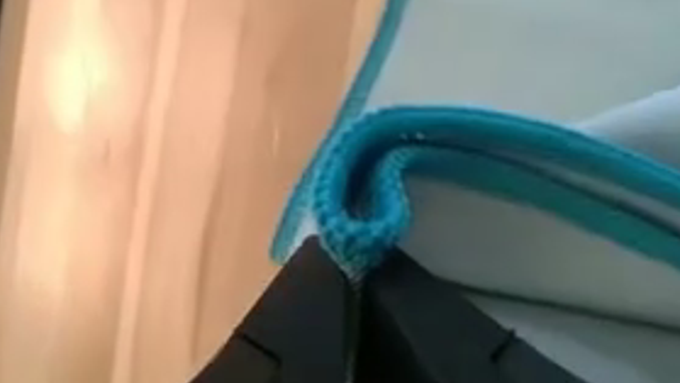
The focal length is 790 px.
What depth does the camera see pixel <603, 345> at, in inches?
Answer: 4.6
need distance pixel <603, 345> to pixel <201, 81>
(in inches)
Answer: 7.0
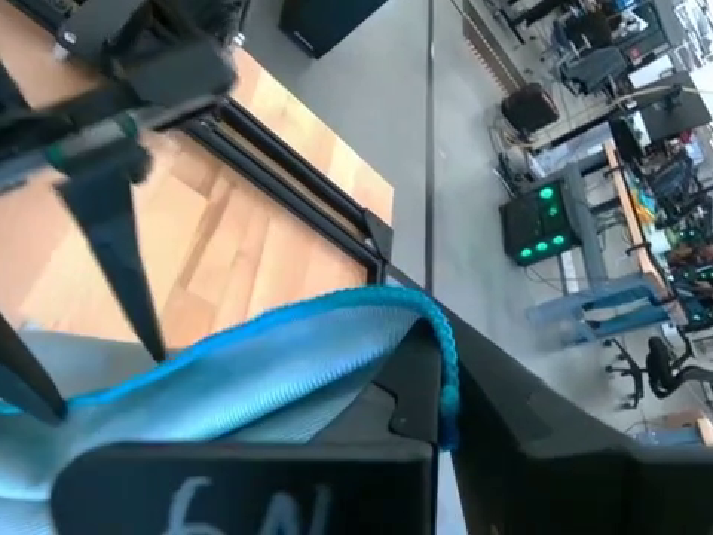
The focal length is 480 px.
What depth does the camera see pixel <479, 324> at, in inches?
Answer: 105.8
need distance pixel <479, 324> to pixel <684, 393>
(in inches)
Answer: 100.1
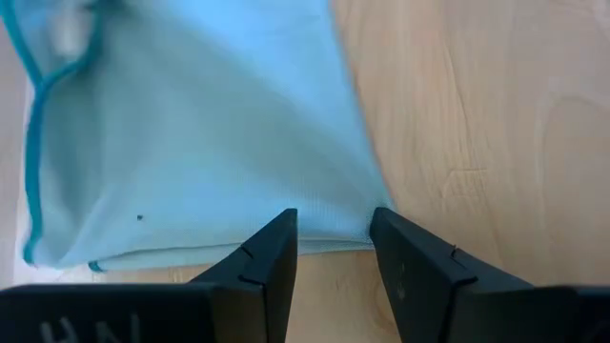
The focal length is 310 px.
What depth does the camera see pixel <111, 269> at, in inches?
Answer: 5.8
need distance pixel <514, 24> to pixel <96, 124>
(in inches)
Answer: 7.6
